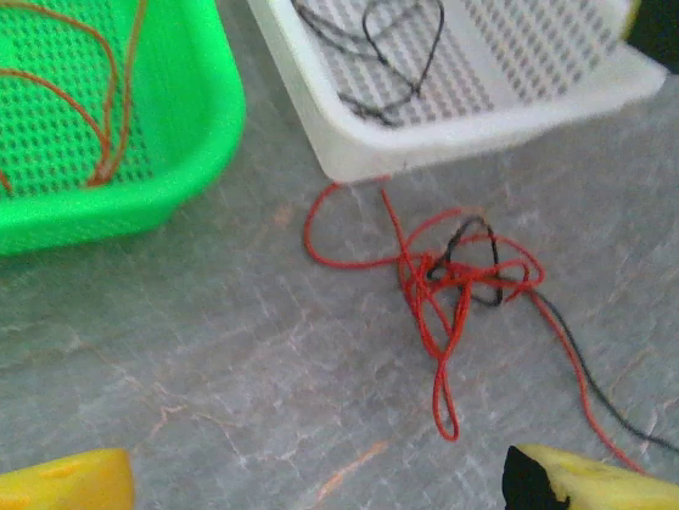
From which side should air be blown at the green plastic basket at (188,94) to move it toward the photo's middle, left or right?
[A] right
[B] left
B
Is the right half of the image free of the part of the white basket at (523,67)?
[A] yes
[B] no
B
